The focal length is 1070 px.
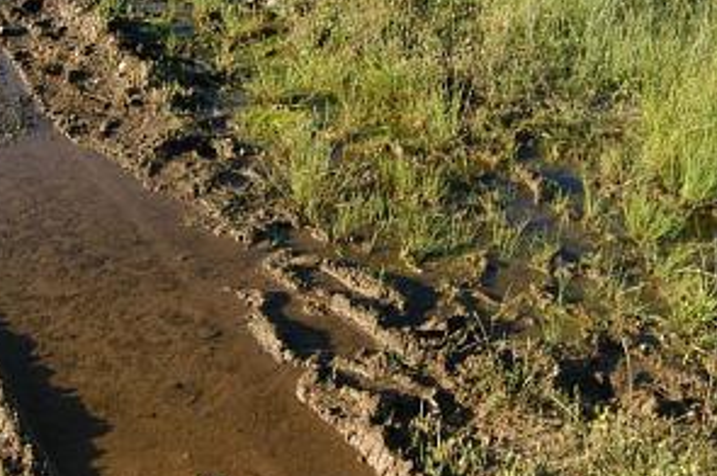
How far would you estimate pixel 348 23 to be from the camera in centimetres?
654

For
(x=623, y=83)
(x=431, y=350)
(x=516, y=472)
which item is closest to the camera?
(x=516, y=472)

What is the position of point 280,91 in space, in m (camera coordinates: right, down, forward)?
(-0.43, -0.83, 5.98)

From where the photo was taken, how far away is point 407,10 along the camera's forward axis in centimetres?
656

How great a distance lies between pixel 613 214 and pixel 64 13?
4.26 metres

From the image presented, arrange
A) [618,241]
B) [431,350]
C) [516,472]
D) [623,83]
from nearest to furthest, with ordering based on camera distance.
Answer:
[516,472], [431,350], [618,241], [623,83]

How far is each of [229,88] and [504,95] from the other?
63.6 inches

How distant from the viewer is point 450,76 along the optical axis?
5993 mm

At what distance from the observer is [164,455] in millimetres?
3519

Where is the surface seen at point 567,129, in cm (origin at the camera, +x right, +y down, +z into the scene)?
(110, -57, 551)

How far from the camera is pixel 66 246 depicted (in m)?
4.66

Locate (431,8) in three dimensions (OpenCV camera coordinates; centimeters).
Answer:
(46, -144, 661)

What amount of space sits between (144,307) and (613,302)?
1846mm

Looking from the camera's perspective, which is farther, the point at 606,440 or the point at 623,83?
the point at 623,83

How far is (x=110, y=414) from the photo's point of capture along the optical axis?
12.1 feet

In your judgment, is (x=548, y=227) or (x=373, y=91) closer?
(x=548, y=227)

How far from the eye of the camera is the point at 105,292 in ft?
14.3

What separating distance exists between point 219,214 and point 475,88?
1777 mm

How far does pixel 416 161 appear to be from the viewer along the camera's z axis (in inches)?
205

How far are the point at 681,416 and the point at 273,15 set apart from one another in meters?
4.46

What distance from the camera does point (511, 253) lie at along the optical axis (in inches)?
179

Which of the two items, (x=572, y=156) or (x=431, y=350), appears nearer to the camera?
(x=431, y=350)

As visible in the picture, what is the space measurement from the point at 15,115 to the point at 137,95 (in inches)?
25.8
